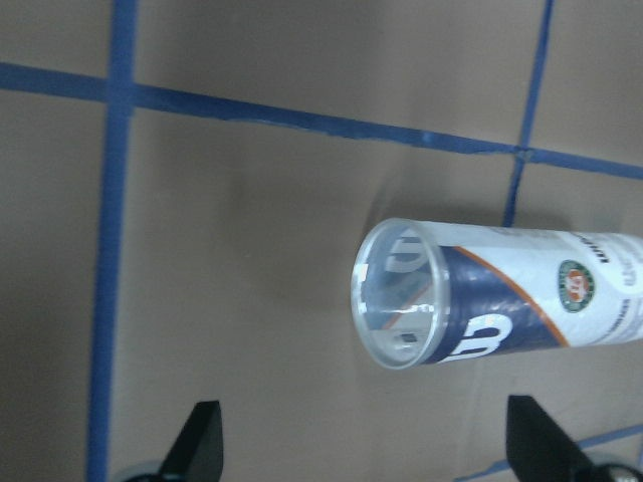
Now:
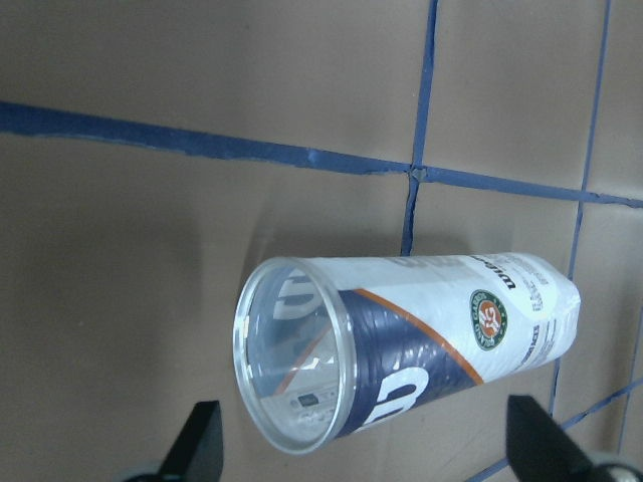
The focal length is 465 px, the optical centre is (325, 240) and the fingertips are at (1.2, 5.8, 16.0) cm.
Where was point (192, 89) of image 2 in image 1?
[333, 84]
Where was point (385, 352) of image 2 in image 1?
[474, 298]
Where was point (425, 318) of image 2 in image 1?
[513, 277]
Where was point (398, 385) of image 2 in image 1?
[483, 326]
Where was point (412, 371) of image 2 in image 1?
[497, 317]
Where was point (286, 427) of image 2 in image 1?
[389, 351]
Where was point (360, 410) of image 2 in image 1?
[449, 342]
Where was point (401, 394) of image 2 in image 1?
[486, 334]
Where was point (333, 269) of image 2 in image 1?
[437, 230]
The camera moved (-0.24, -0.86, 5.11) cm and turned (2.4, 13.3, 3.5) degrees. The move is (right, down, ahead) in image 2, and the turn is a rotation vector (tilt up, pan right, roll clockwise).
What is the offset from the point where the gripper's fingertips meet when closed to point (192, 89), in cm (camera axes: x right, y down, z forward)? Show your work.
Match in image 1: (333, 84)
Lens distortion: small
With the camera's turn undone = (333, 84) rotated by (-2.4, -13.3, -3.5) degrees = (215, 105)
Parallax in x = 215 − 192 = 23 px
Pixels from centre = 215 − 325 = -110 px
Depth = (focal length × move right − pixels from centre × move ahead) ÷ parallax = (465 × (-0.24) − (-110) × 5.11) ÷ 23 = (-111.6 − (-562.1)) ÷ 23 = 450.5 ÷ 23 = 19.6 cm
Right of the camera = (x − centre x) × depth ÷ focal length = (192 − 325) × 19.6 ÷ 465 = -5.6 cm
Down from the camera = (y − centre y) × depth ÷ focal length = (89 − 240) × 19.6 ÷ 465 = -6.4 cm
From the fingertips = (right, down, depth) − fingertips = (-5.6, -6.4, 19.6) − (1.2, 5.8, 16.0) = (-6.8, -12.2, 3.6) cm
Between the fingers? no
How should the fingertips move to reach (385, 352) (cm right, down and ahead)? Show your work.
Match in image 1: (474, 298)
Lens distortion: small
With the camera's turn undone = (474, 298) rotated by (-2.4, -13.3, -3.5) degrees = (366, 309)
Parallax in y = 309 − 352 = -43 px
Pixels from centre = 309 − 240 = 69 px
Depth = (focal length × move down − pixels from centre × move ahead) ÷ parallax = (465 × (-0.86) − 69 × 5.11) ÷ (-43) = (-399.9 − 352.59) ÷ (-43) = -752.49 ÷ (-43) = 17.5 cm
Right of the camera = (x − centre x) × depth ÷ focal length = (385 − 325) × 17.5 ÷ 465 = 2.3 cm
Down from the camera = (y − centre y) × depth ÷ focal length = (352 − 240) × 17.5 ÷ 465 = 4.2 cm
From the fingertips = (right, down, depth) − fingertips = (2.3, 4.2, 17.5) − (1.2, 5.8, 16.0) = (1.1, -1.6, 1.5) cm
Between the fingers? no
